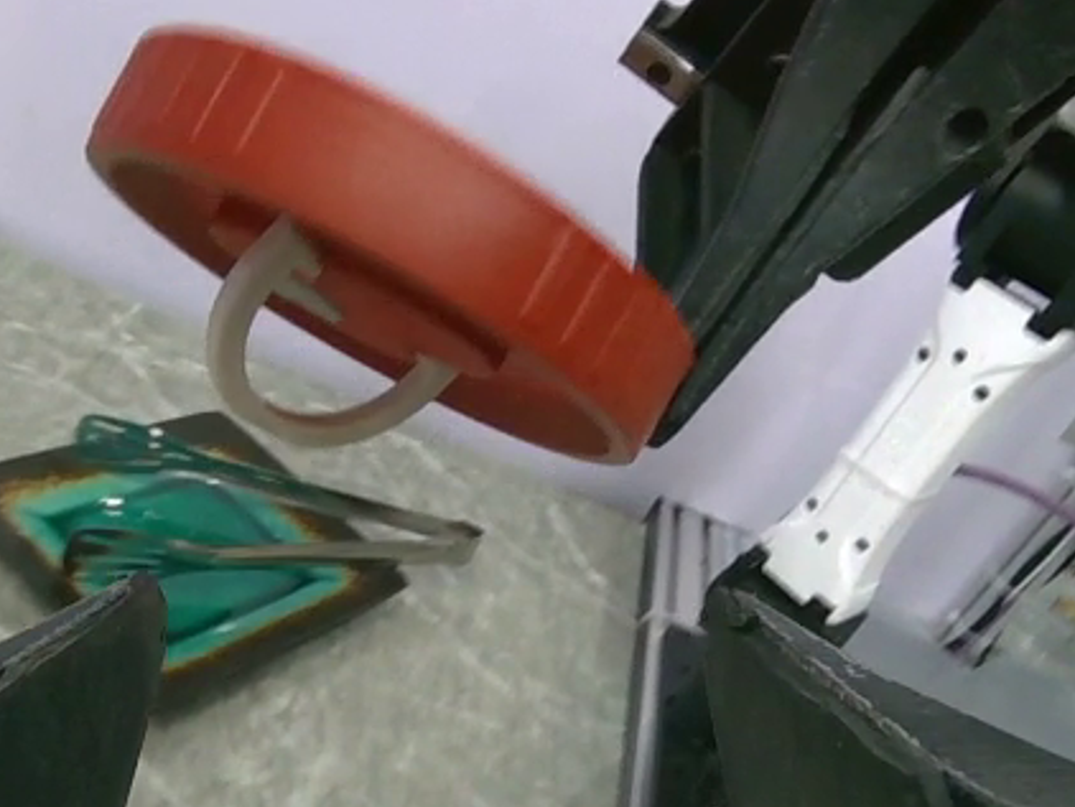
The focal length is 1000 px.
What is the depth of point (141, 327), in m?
0.841
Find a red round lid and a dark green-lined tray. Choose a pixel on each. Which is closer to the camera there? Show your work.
Red round lid: at (454, 266), depth ≈ 13.5 cm
Dark green-lined tray: at (233, 617), depth ≈ 59.0 cm
Compare the depths: 13.5 < 59.0
Answer: red round lid
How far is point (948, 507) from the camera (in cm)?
86.5
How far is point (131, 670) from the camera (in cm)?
13.7
